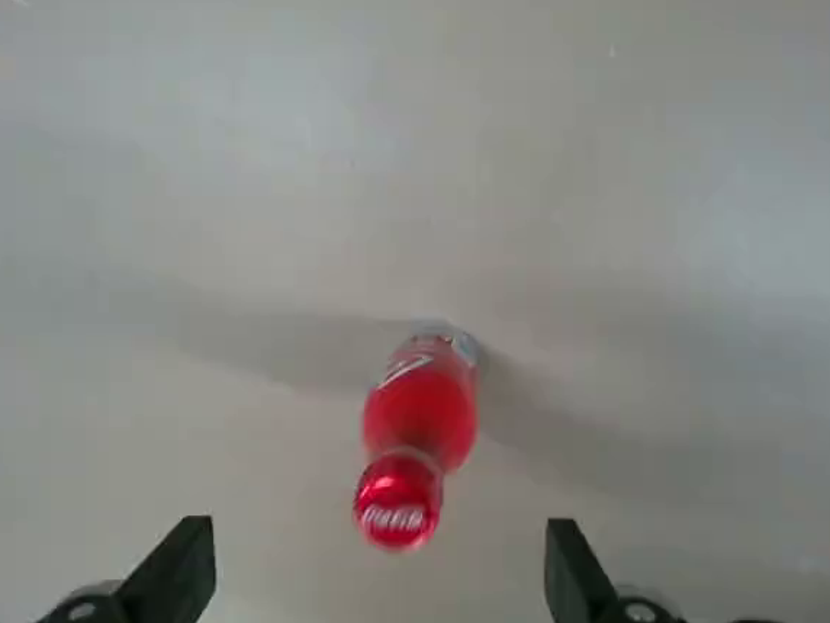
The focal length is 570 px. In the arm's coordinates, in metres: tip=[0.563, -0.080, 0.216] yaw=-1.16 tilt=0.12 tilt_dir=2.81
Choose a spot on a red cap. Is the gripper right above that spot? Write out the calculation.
Red cap: pixel (399, 494)
Where the gripper would land: (400, 466)
Offset right in the image ~ 0.000 m
Offset up in the image ~ -0.007 m
Image right, in the arm's axes = (cos(yaw), sin(yaw)) = (cos(-1.16), sin(-1.16)) = (0.399, -0.917)
Image up, in the arm's axes = (-sin(yaw), cos(yaw)) = (0.917, 0.399)
Move = offset right * image right + offset up * image up = 0.000 * (0.399, -0.917) + (-0.007) * (0.917, 0.399) = (-0.006, -0.003) m
New position = tip + move = (0.563, -0.080) + (-0.006, -0.003) = (0.557, -0.083) m
Length of the move = sqrt((-0.006)**2 + (-0.003)**2) = 0.007 m
Lined up (within 0.02 m)? 0.007 < 0.02, so yes
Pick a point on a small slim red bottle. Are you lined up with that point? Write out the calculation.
Small slim red bottle: pixel (421, 411)
Where the gripper would land: (400, 466)
Offset right in the image ~ 0.004 m
Offset up in the image ~ 0.005 m
Image right, in the arm's axes = (cos(yaw), sin(yaw)) = (cos(-1.16), sin(-1.16)) = (0.399, -0.917)
Image up, in the arm's axes = (-sin(yaw), cos(yaw)) = (0.917, 0.399)
Move = offset right * image right + offset up * image up = 0.004 * (0.399, -0.917) + 0.005 * (0.917, 0.399) = (0.006, -0.002) m
New position = tip + move = (0.563, -0.080) + (0.006, -0.002) = (0.569, -0.082) m
Length of the move = sqrt(0.006**2 + (-0.002)**2) = 0.006 m
Lined up (within 0.02 m)? 0.006 < 0.02, so yes
